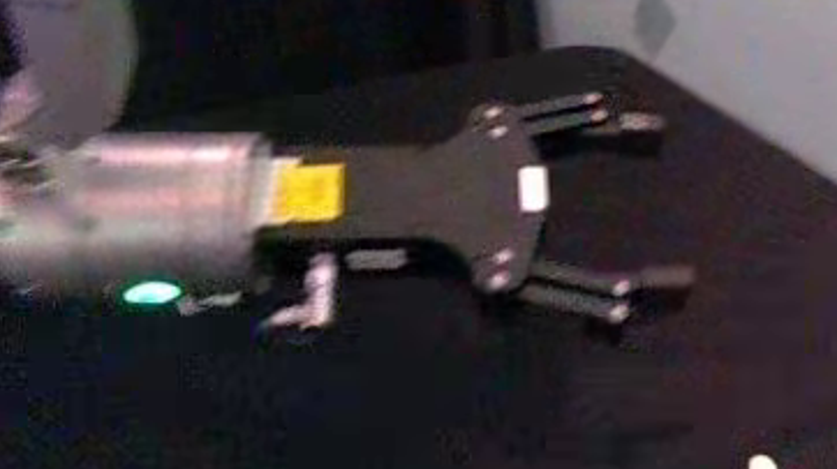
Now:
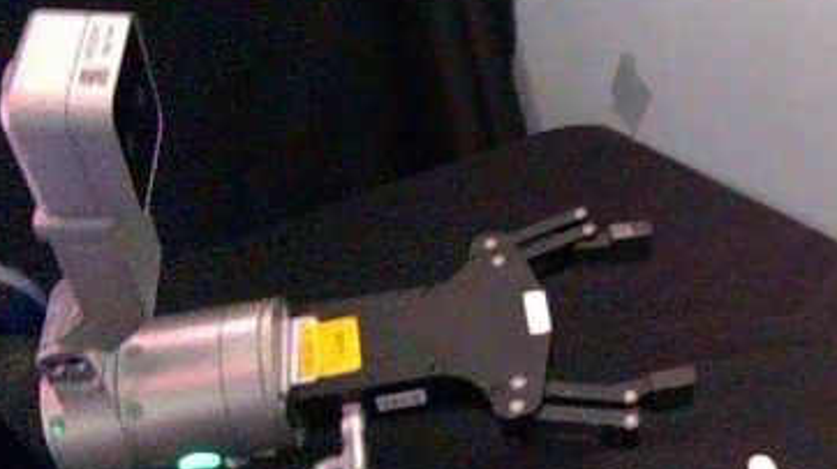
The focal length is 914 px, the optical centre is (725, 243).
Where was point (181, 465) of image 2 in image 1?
[131, 294]
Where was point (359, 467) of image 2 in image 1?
[321, 321]
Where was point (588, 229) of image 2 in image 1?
[598, 115]
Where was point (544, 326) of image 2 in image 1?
[538, 204]
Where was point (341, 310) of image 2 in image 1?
[326, 157]
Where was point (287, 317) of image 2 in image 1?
[268, 155]
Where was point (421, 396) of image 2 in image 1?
[400, 258]
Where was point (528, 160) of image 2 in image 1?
[539, 65]
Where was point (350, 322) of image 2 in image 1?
[333, 170]
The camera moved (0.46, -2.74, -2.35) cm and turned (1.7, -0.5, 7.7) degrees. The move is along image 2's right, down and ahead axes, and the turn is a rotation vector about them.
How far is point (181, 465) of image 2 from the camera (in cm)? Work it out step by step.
In image 1: (131, 294)
Lens distortion: small
Corrected for the turn = (131, 294) rotated by (-1.7, 0.5, -7.7) degrees = (154, 399)
Parallax in y = 399 - 465 = -66 px
Pixels from centre = 399 - 243 = 156 px
Depth = (focal length * move down - pixels from centre * move ahead) / parallax = (914 * (-2.74) - 156 * (-2.35)) / (-66) = (-2504.36 - (-366.6)) / (-66) = -2137.76 / (-66) = 32.4 cm
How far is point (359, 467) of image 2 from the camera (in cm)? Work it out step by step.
In image 1: (321, 321)
Lens distortion: small
Corrected for the turn = (321, 321) rotated by (-1.7, 0.5, -7.7) degrees = (345, 401)
Parallax in y = 401 - 467 = -66 px
Pixels from centre = 401 - 243 = 158 px
Depth = (focal length * move down - pixels from centre * move ahead) / parallax = (914 * (-2.74) - 158 * (-2.35)) / (-66) = (-2504.36 - (-371.3)) / (-66) = -2133.06 / (-66) = 32.3 cm
